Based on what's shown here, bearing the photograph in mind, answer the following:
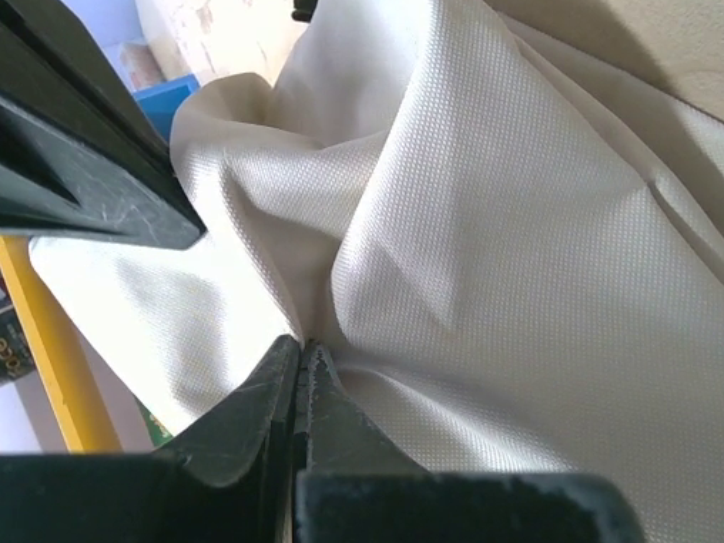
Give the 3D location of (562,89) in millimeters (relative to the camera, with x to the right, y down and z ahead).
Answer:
(58, -53, 163)

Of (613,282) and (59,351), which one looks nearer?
(613,282)

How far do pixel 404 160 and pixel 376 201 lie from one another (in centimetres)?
1.2

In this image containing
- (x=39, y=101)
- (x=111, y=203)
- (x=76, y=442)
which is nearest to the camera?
(x=39, y=101)

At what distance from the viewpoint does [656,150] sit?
168 millimetres

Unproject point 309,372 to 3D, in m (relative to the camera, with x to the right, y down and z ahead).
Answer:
(-0.011, 0.021, 0.116)

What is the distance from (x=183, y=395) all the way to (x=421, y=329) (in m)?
0.073

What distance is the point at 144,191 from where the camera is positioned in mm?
143

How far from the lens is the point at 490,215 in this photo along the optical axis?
0.483ft

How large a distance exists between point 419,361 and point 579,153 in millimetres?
69

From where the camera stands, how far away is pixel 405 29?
15.6 cm

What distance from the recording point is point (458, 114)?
0.140m

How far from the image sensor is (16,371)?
65.3cm

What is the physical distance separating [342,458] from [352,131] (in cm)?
12.1

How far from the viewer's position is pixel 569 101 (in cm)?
15.1

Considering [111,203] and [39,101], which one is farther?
[111,203]

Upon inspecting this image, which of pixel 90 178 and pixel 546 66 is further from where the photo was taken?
pixel 546 66

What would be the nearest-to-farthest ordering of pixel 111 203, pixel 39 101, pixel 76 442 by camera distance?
pixel 39 101, pixel 111 203, pixel 76 442

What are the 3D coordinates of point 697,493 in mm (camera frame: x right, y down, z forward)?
(79, 53, 135)

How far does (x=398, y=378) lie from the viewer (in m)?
0.149

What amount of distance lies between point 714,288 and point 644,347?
0.076 feet

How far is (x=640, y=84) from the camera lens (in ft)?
0.542
